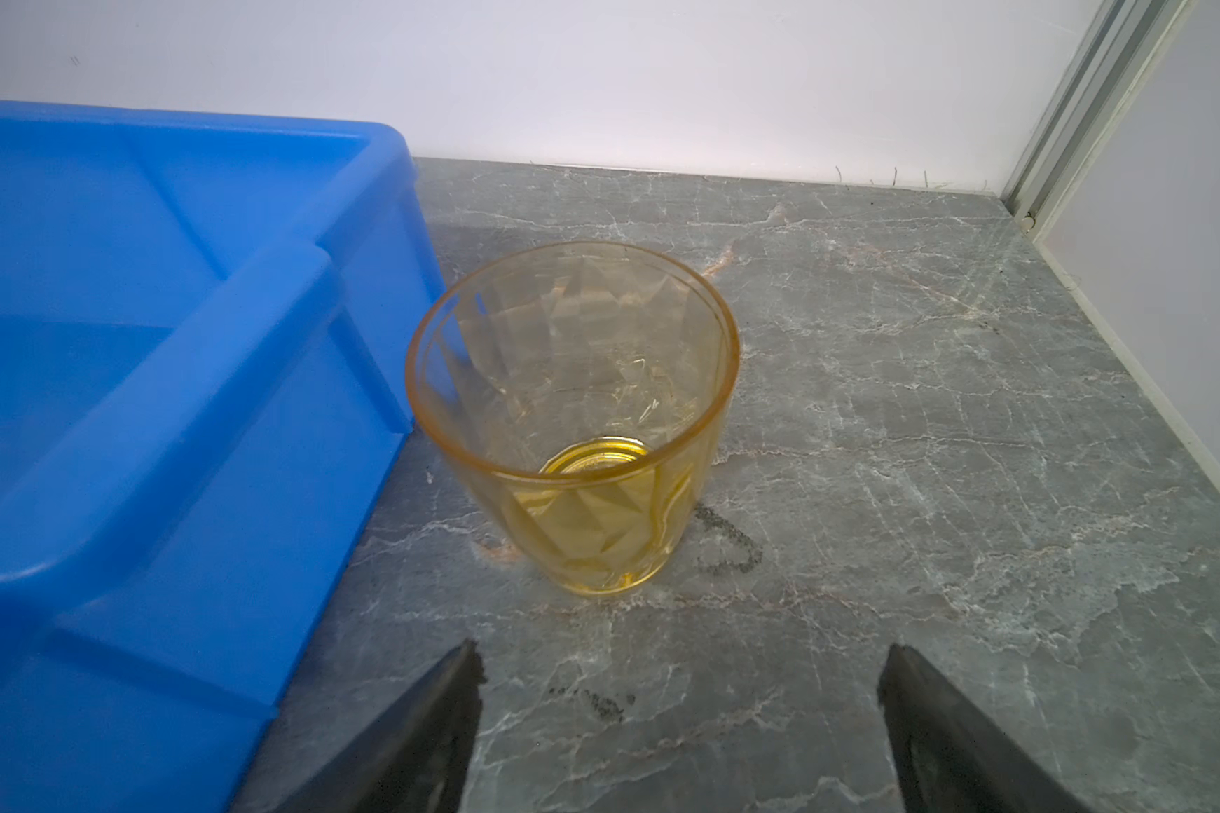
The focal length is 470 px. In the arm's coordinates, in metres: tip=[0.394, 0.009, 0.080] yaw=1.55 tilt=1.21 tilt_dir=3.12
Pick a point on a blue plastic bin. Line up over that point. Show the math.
Blue plastic bin: at (156, 597)
Going straight down, the gripper lands at: (672, 741)
Gap right in the image ≈ -0.109 m
Gap up in the image ≈ 0.013 m
Image right, in the arm's axes = (cos(yaw), sin(yaw)) = (cos(1.55), sin(1.55)) = (0.021, 1.000)
Image up, in the arm's axes = (-sin(yaw), cos(yaw)) = (-1.000, 0.021)
Move = gap right * image right + gap up * image up = -0.109 * (0.021, 1.000) + 0.013 * (-1.000, 0.021) = (-0.015, -0.109) m
Target = tip + move = (0.394, 0.009) + (-0.015, -0.109) = (0.379, -0.100) m
Distance to move = sqrt((-0.015)^2 + (-0.109)^2) = 0.110 m
Lined up before moving (within 0.02 m)? 0.110 >= 0.02, so no
